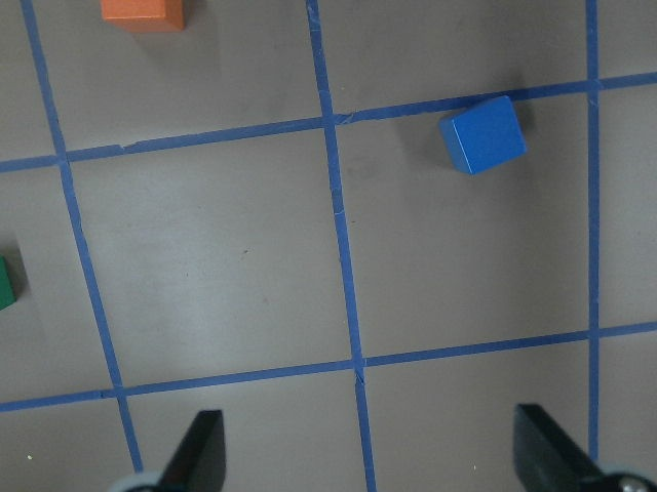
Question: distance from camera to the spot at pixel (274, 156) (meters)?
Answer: 0.437

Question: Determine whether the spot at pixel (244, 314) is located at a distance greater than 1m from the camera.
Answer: no

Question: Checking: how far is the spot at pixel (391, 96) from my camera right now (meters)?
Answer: 0.426

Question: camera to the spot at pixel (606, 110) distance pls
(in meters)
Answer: 0.430

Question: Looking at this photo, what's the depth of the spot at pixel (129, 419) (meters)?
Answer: 0.495

